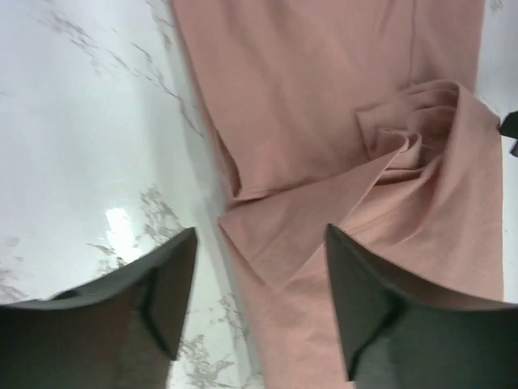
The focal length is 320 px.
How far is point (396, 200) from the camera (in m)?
0.208
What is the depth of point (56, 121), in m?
0.191
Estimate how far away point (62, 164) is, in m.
0.195
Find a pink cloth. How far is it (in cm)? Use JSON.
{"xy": [333, 127], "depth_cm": 23.9}
